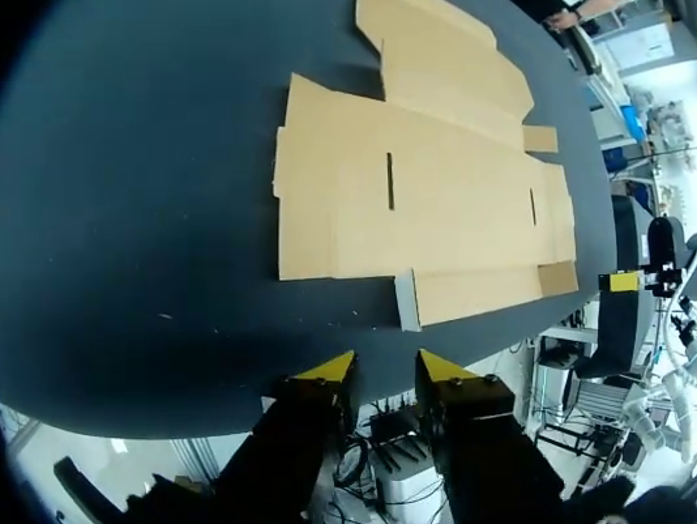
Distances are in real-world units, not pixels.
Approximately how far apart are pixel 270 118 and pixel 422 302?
0.557 feet

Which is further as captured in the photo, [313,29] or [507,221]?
[507,221]

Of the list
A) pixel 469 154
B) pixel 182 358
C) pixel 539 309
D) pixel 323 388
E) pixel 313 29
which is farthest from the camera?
pixel 539 309

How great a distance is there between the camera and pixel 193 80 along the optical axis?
0.458 feet

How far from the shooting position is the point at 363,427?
2.827 ft

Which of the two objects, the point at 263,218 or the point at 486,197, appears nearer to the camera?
the point at 263,218

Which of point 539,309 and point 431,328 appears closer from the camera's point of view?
point 431,328

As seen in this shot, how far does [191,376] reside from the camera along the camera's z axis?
5.48 inches

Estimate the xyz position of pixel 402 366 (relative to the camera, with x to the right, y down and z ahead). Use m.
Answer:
(0.039, 0.079, 0.193)

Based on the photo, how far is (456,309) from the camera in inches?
8.16

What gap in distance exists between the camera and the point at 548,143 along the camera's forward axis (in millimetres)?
243

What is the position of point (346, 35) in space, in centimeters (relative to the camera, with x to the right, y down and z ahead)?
(-1.1, -19.9, 18.3)

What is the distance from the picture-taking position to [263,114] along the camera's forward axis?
6.30 inches

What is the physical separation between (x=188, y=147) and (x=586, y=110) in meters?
0.811

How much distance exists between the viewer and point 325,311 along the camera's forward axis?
0.174m

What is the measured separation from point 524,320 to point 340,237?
0.224m

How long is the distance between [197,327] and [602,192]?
28.09 inches

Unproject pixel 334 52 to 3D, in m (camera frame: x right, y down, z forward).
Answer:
(-0.018, -0.171, 0.179)

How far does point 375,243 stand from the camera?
18.7 centimetres

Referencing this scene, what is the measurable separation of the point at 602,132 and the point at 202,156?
12.769ft

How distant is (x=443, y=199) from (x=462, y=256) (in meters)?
0.051

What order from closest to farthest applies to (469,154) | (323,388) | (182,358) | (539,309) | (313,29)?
(323,388) < (182,358) < (313,29) < (469,154) < (539,309)

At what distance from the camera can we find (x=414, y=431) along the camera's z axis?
92.2 centimetres
